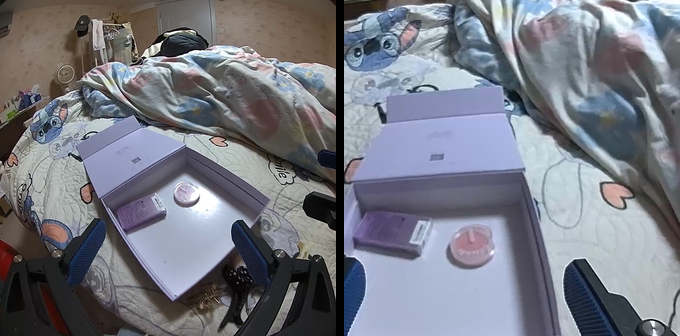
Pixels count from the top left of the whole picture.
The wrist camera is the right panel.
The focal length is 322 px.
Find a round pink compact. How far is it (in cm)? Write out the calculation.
Position in the image: (471, 247)
Edges: (448, 246), (494, 246)
Apparent span = 494 − 448 = 46 px
True span ≈ 5.3 cm
Distance from the camera = focal length × true span ÷ apparent span = 322 × 5.3 ÷ 46 = 37.1 cm
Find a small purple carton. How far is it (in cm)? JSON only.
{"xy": [393, 230], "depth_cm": 37.8}
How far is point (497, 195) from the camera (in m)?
0.41
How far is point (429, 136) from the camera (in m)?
0.50
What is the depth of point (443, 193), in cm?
40.7
